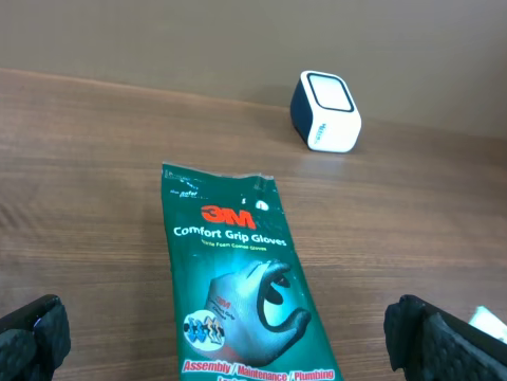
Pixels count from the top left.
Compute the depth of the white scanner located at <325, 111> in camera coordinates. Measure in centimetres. It's 52.5cm away.
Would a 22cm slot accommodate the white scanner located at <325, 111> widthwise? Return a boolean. True
